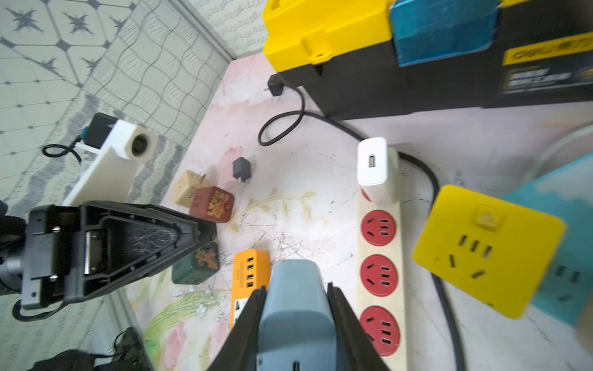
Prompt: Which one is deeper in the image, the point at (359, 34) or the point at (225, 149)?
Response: point at (225, 149)

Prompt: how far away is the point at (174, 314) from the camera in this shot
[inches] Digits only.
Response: 16

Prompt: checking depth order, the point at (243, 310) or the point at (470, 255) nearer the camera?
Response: point at (243, 310)

